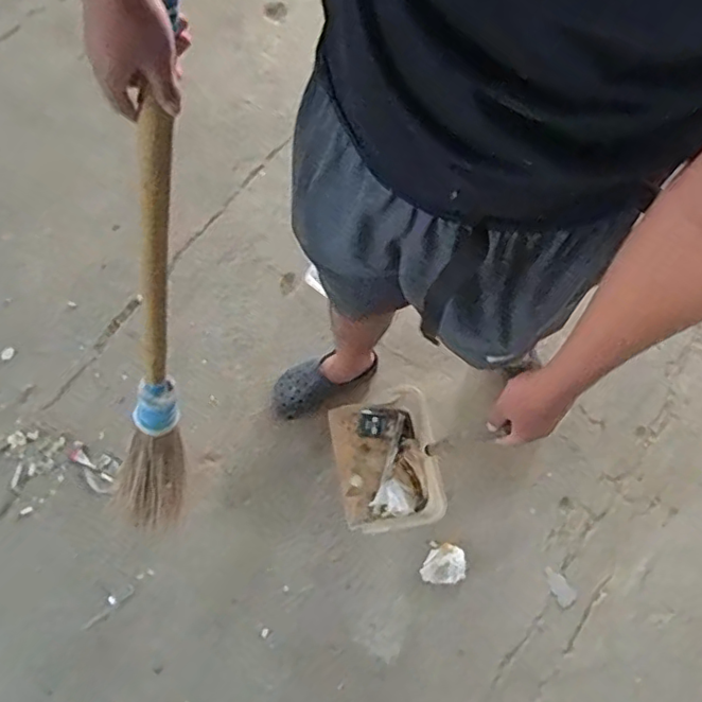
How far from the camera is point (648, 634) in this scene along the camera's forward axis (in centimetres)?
131.1

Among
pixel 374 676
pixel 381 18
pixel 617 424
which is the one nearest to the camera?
pixel 381 18

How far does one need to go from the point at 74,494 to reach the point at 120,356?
1.048 feet

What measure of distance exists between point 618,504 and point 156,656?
104.6 centimetres

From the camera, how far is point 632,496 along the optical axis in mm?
1399

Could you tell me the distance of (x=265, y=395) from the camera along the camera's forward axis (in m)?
1.411

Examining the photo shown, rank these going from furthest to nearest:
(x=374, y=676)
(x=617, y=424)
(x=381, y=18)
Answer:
(x=617, y=424)
(x=374, y=676)
(x=381, y=18)

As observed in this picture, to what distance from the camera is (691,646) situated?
1.298m

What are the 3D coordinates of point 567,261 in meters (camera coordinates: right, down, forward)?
(0.207, -0.085, 0.593)

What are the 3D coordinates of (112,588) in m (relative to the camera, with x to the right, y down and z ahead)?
(-0.499, 0.497, 1.305)

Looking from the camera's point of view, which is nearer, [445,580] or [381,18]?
[381,18]

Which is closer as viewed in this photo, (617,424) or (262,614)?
(262,614)

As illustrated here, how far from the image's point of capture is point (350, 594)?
1321mm

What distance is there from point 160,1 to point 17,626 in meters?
1.270

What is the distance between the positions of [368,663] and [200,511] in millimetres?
472

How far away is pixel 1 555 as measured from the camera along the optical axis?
1.314 m

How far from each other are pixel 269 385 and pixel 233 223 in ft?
1.391

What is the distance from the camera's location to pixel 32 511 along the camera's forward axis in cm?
134.0

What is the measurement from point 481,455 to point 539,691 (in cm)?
49.5

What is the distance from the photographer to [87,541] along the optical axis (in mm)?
1318

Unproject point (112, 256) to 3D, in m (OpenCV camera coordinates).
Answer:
(-0.569, -0.227, 1.487)

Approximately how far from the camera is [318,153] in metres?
0.615

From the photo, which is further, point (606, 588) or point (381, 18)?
point (606, 588)
